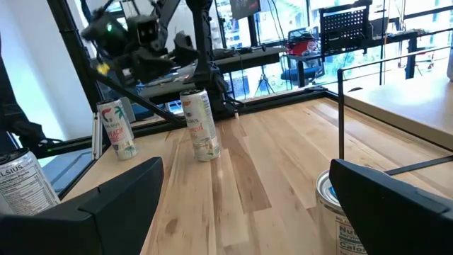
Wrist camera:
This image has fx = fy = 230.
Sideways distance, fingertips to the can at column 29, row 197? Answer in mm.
left: 269 mm
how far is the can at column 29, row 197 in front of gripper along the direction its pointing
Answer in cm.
14.4 cm
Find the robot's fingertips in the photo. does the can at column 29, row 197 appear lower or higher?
lower
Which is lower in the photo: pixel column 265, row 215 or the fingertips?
pixel column 265, row 215
